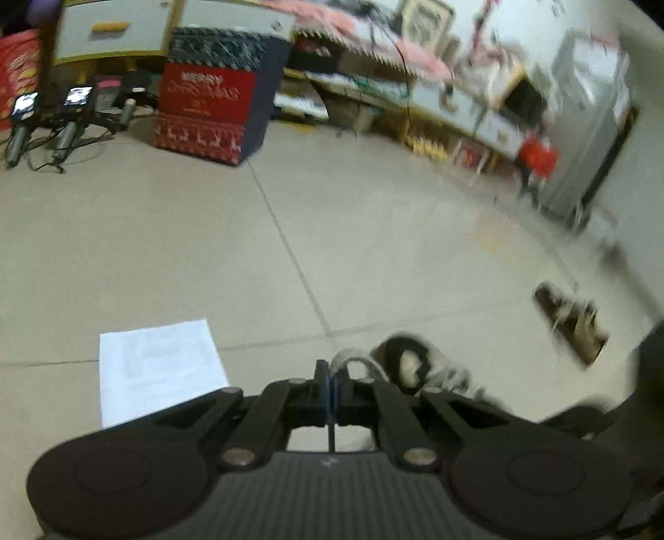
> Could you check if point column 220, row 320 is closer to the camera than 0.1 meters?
nope
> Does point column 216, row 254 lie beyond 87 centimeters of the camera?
nope
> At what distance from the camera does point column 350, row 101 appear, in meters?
1.047
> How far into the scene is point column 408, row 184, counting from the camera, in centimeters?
91.0
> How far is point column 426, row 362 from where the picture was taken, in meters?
0.321
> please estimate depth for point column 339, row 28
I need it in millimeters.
755
